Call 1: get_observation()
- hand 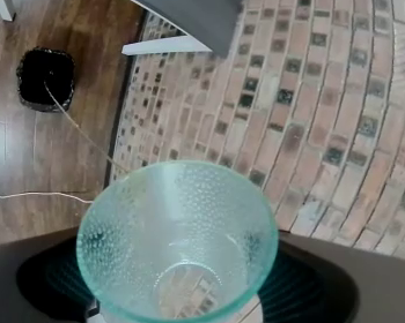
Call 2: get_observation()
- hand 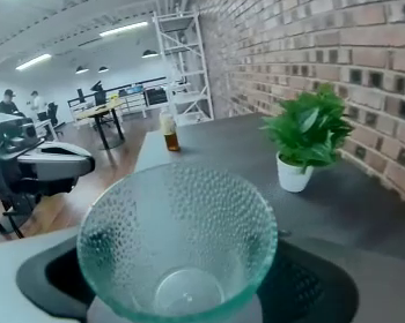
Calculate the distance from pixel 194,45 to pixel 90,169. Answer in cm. 261.1 cm.
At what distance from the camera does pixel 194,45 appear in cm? 219.6 cm.
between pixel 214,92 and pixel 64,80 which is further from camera Pixel 64,80.
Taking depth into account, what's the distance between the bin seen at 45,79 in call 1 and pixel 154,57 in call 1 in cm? 57.1 cm.
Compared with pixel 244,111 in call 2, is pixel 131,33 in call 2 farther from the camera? Yes.
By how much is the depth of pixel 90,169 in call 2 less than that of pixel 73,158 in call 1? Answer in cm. 75.1 cm.
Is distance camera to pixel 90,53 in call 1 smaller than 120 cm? Yes.
